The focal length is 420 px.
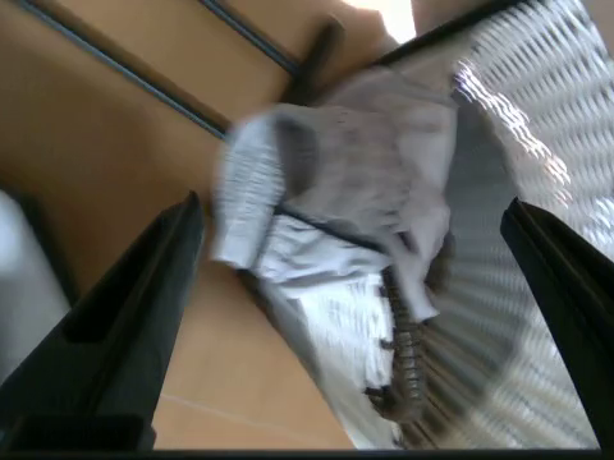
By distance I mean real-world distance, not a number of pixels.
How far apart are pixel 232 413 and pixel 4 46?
644 millimetres

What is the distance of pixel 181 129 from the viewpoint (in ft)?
2.071

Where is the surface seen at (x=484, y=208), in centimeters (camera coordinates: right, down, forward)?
(25.4, -3.0, 58.0)

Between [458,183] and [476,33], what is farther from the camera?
[458,183]

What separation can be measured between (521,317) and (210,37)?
59.7 cm

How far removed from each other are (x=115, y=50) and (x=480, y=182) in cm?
53.9

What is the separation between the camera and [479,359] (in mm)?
568

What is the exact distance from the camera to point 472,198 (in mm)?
594

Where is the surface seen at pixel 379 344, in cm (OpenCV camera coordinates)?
(5.4, 8.5, 30.4)

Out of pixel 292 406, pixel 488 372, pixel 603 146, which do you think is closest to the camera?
pixel 603 146

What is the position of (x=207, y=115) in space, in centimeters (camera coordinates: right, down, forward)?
(-15.0, -17.5, 64.2)

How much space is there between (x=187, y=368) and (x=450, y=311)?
0.439 metres

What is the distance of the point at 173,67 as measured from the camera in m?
0.614

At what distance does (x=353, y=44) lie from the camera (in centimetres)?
71.4

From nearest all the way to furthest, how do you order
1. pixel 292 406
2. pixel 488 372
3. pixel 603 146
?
pixel 603 146 < pixel 488 372 < pixel 292 406

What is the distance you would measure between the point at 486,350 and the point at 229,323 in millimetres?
407

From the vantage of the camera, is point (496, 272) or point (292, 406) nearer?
point (496, 272)

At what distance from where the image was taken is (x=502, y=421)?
50.1 centimetres

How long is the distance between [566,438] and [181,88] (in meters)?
0.674

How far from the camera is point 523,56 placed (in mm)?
417

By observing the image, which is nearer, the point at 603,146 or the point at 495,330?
the point at 603,146

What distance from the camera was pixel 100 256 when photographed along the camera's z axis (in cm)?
61.7

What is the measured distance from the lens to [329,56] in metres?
0.697
